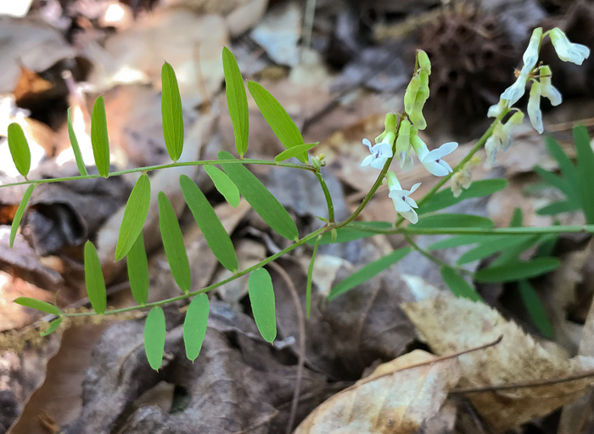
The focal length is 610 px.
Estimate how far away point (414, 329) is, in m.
0.140
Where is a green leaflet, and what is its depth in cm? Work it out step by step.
Position in the image: (236, 101)
Edge pixels: (226, 47), (243, 155)
Span in the image = sqrt((243 - 226)^2 + (155 - 47)^2) = 109 px
Physical span ≈ 1.8 cm
Depth = focal length * physical span / span in the image = 610 * 1.8 / 109 = 10.1 cm
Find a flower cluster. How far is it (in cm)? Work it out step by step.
Position in the image: (408, 142)
Edge pixels: (400, 213), (420, 50)
Span in the image = sqrt((420 - 400)^2 + (213 - 50)^2) = 164 px
Physical span ≈ 2.6 cm
Depth = focal length * physical span / span in the image = 610 * 2.6 / 164 = 9.7 cm
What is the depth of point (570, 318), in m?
0.148
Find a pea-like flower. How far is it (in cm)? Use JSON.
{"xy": [402, 198], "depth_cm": 10.2}
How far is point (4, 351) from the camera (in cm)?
13.3
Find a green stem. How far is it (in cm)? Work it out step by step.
Position in the image: (210, 286)
Edge pixels: (64, 314), (327, 228)
Span in the image = sqrt((327 - 64)^2 + (314 - 228)^2) = 277 px
Physical span ≈ 5.0 cm
Depth = focal length * physical span / span in the image = 610 * 5.0 / 277 = 11.0 cm
